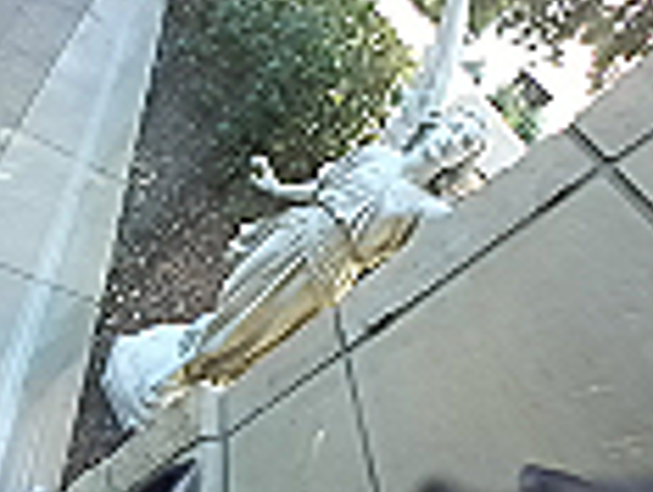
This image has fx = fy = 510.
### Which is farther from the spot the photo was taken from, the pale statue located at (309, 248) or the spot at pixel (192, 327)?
the spot at pixel (192, 327)

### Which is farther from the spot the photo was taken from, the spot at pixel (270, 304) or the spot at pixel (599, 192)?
the spot at pixel (270, 304)

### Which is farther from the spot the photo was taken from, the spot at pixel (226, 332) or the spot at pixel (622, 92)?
the spot at pixel (226, 332)

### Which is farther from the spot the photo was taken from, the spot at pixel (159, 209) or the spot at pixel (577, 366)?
the spot at pixel (159, 209)

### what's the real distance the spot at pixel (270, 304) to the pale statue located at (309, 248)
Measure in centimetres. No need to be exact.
~17 cm

